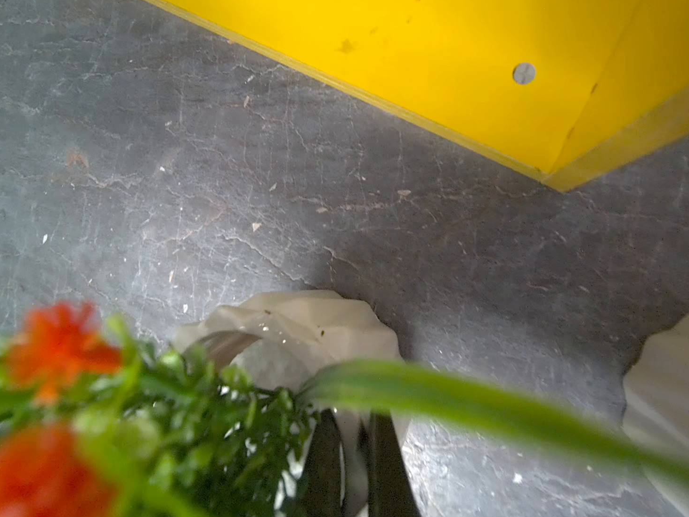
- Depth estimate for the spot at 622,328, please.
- Around 15 centimeters.
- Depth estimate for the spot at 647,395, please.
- Around 13 centimeters.
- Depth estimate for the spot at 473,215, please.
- Around 16 centimeters.
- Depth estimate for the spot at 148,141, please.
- Around 21 centimeters.
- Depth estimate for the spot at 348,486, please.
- Around 9 centimeters.
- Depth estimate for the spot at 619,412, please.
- Around 15 centimeters.
